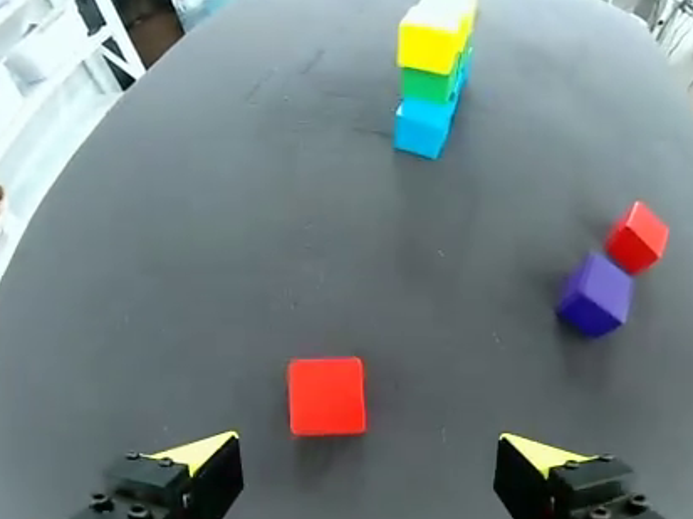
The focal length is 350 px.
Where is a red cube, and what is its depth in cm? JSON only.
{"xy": [326, 387], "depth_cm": 14.0}
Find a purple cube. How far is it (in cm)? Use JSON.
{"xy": [594, 306], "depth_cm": 15.2}
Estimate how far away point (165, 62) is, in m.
0.282
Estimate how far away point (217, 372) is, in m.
0.172
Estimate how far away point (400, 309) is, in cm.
18.2
